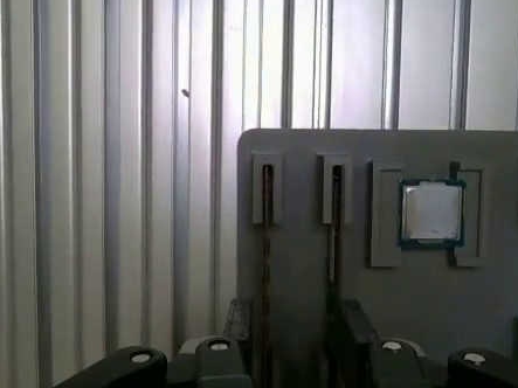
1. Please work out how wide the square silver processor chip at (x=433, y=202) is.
About 3.3 cm
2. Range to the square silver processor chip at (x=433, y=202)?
About 24.8 cm
